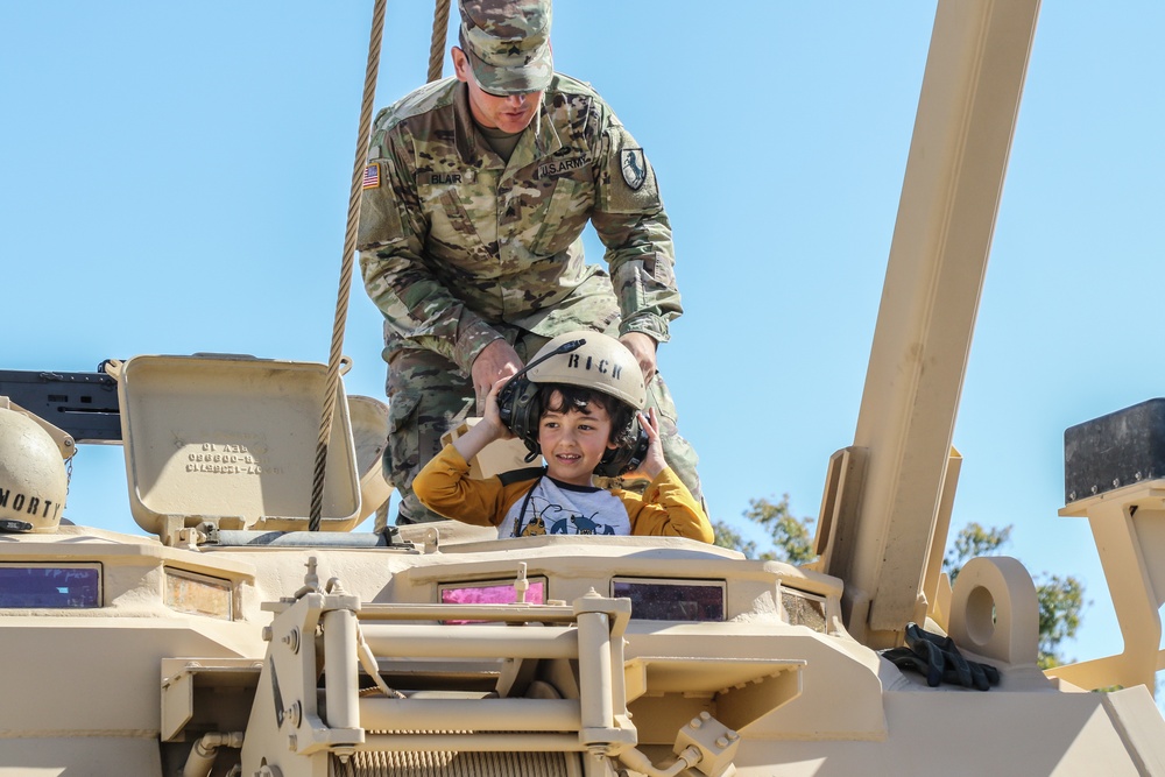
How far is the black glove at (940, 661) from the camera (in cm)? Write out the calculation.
Edges: (905, 630), (998, 684)
Actual size: about 35.3 cm
Size in the image = sqrt((998 - 905)^2 + (684 - 630)^2) = 108 px
Focal length: about 2250 px
Distance = focal length * actual size / size in the image = 2250 * 35.3 / 108 = 735.4 cm
